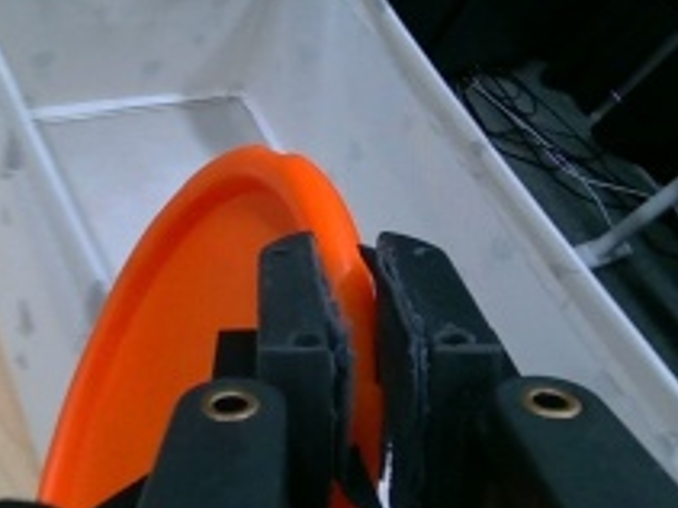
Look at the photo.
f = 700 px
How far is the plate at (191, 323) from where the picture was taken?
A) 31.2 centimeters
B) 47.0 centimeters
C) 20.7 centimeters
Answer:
C
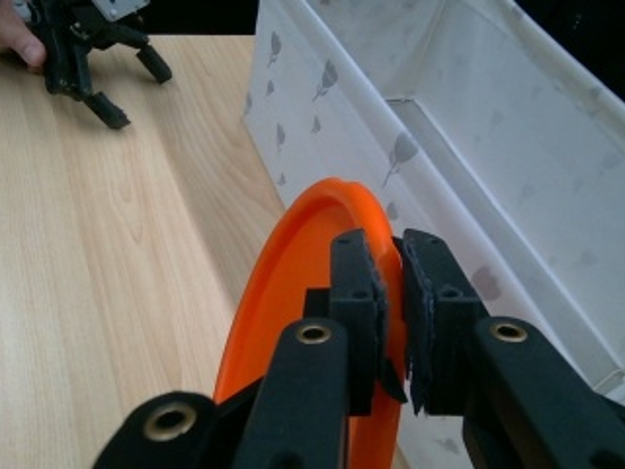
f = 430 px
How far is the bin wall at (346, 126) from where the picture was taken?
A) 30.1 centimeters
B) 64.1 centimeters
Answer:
A
